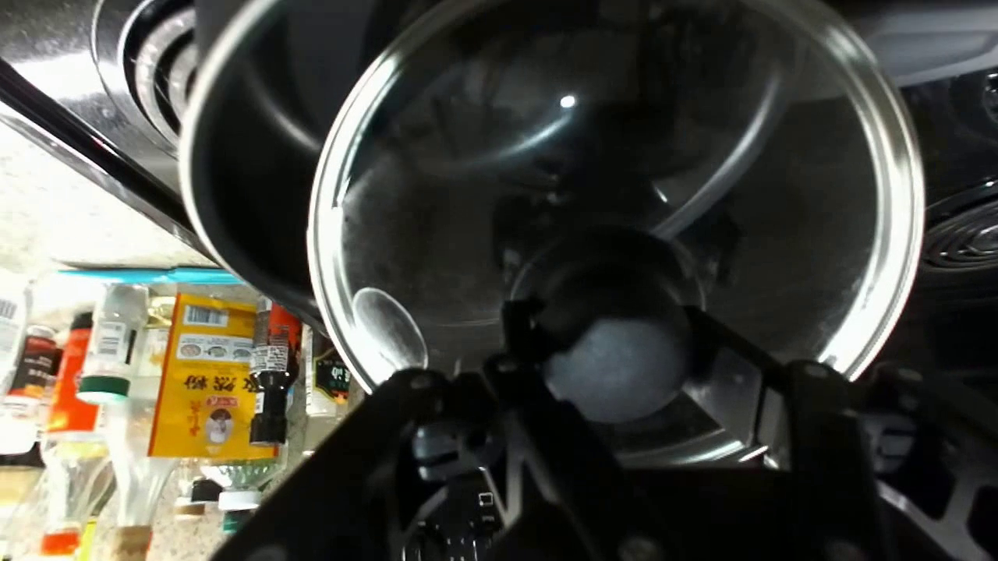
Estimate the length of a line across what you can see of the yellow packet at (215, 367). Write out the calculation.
True size ~ 16.7 cm
Edges: (212, 458), (219, 300)
Size in pixels = sqrt((219 - 212)**2 + (458 - 300)**2) = 158 px
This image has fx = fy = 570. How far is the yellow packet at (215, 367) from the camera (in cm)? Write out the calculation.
Depth = focal length * true size / size in pixels = 570 * 16.7 / 158 = 60.2 cm
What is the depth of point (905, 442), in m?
0.111
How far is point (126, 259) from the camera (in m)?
0.535
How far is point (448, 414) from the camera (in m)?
0.116
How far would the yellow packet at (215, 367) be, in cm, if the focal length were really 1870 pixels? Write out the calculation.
Depth = focal length * true size / size in pixels = 1870 * 16.7 / 158 = 197.7 cm
